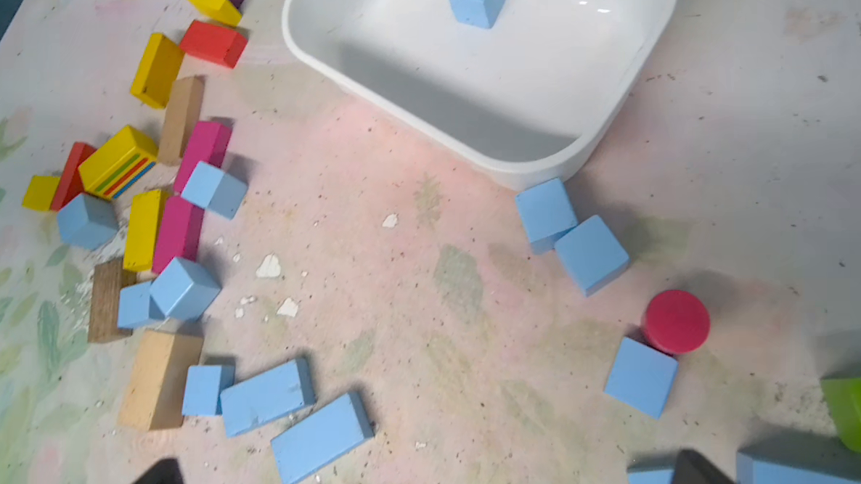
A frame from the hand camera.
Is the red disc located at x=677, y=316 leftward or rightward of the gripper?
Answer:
right
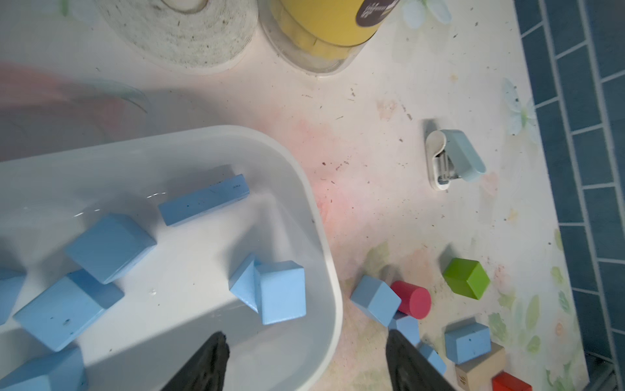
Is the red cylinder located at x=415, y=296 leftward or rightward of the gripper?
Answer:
right
